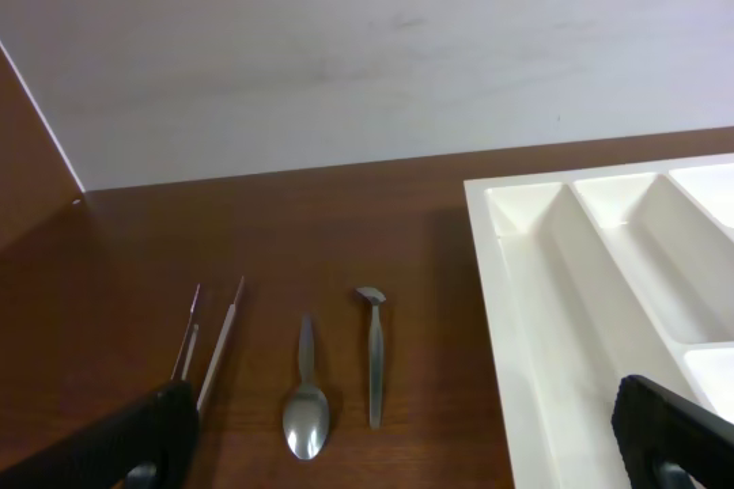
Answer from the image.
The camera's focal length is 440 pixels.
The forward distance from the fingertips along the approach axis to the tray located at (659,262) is 25.6 cm.
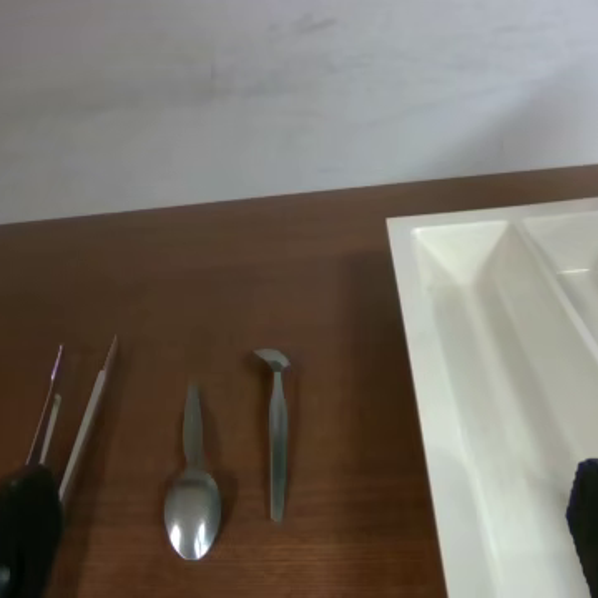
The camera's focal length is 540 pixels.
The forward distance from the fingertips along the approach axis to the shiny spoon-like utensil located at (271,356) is 24.8 cm.
